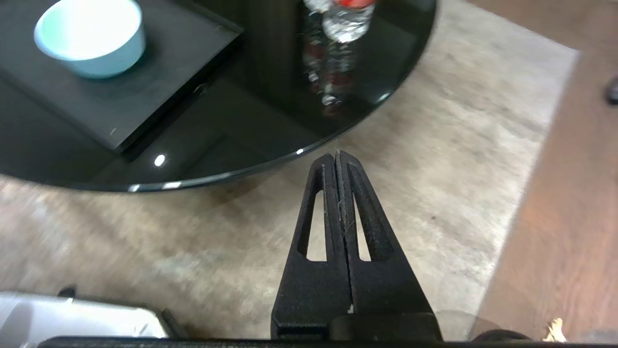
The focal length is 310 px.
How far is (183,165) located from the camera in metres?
0.390

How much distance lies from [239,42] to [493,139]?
0.844m

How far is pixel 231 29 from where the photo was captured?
1.572 feet

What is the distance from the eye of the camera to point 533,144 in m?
0.972

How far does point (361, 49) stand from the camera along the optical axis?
0.499 meters

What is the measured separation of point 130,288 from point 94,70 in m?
0.530

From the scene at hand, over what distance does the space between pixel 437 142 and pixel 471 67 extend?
36.1 cm

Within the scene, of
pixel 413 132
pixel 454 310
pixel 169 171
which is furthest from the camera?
pixel 413 132

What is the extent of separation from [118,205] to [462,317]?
3.006ft

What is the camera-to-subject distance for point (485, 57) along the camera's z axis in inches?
43.84

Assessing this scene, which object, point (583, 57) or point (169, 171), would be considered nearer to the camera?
point (169, 171)

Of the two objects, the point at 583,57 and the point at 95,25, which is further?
the point at 583,57

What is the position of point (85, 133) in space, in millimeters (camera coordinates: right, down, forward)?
(-286, -54, 391)

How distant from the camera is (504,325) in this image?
760 mm

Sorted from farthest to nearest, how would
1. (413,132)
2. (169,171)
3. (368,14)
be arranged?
(413,132) → (368,14) → (169,171)

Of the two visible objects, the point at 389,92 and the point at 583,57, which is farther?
the point at 583,57

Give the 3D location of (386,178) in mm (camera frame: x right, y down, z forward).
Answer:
(215, 8, 888)

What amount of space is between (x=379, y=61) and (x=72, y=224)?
821 millimetres

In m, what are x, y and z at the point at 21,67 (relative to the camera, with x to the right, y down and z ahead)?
(-0.389, -0.146, 0.414)

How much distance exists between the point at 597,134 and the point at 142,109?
4.310 ft

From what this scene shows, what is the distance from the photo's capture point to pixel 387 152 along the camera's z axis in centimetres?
92.6

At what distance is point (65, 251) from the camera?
0.747 m

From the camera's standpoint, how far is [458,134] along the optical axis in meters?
0.968
